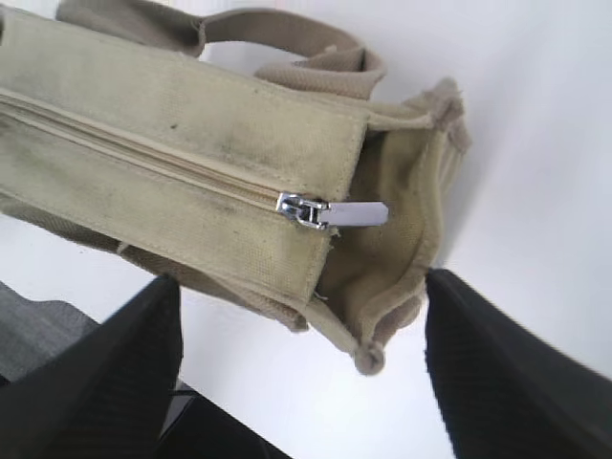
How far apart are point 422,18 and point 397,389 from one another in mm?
280

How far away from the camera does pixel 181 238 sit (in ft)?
0.665

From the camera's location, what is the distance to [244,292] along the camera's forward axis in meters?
0.199

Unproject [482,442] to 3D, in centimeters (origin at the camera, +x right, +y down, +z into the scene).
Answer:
(3.2, 4.2, 8.7)

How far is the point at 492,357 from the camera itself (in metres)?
0.082

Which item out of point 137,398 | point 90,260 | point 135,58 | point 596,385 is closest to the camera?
point 596,385

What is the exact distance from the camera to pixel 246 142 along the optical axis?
19.3cm

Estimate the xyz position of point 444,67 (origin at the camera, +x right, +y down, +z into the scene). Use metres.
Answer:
(0.099, -0.106, 0.344)

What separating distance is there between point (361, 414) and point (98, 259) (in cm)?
28.8

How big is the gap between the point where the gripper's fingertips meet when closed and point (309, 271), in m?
0.061

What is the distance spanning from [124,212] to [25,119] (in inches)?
2.78

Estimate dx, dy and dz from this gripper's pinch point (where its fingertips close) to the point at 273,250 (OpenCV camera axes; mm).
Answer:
(-13, -10, 67)

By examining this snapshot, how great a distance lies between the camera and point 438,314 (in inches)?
4.22

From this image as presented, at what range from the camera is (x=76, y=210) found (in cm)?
22.0

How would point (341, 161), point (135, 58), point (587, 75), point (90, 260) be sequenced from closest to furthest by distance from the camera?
point (341, 161), point (135, 58), point (587, 75), point (90, 260)

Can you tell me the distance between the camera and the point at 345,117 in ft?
0.589

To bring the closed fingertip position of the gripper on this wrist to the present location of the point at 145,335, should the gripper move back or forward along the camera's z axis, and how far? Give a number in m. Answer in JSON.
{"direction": "back", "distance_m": 0.026}

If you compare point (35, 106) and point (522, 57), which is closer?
point (35, 106)

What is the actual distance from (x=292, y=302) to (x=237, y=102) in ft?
0.276

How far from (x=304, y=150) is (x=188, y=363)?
31.4cm

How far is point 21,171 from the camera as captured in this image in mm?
229

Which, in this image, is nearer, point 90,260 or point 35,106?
point 35,106

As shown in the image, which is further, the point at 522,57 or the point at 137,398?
the point at 522,57

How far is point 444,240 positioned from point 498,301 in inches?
2.22

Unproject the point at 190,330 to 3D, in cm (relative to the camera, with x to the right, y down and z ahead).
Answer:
(-10.7, 10.8, 42.8)

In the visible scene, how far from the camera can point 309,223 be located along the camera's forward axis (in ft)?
0.593

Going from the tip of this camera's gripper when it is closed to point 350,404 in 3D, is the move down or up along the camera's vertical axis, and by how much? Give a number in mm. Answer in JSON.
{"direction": "down", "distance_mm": 127}
